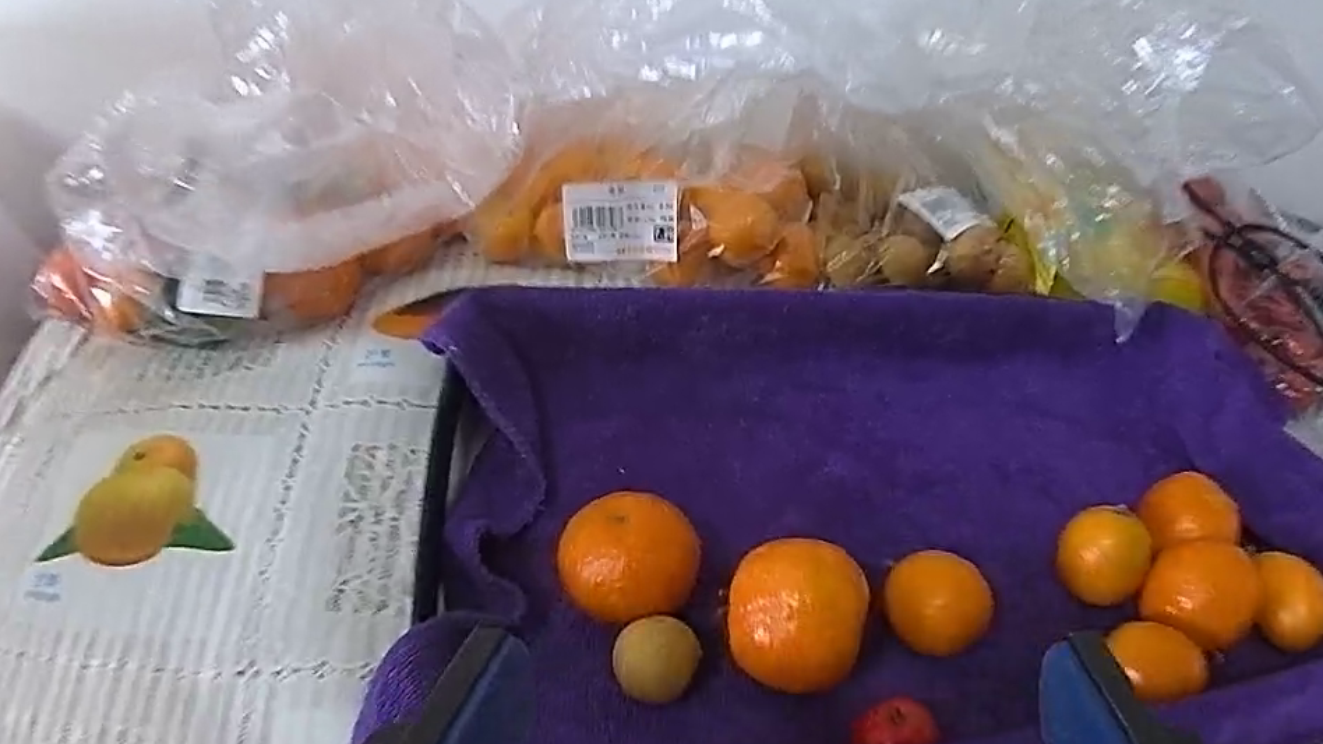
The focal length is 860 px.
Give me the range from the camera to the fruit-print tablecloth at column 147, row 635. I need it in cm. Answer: Somewhere near 21.9 centimeters.
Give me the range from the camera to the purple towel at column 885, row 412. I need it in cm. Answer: Somewhere near 34.8 centimeters.
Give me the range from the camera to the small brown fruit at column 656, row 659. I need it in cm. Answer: Somewhere near 22.9 centimeters.
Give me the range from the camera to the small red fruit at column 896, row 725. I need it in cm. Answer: Somewhere near 22.3 centimeters.
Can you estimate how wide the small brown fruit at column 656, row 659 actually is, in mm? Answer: 25 millimeters
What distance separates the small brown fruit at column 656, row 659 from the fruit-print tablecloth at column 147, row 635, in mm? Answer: approx 175 millimeters
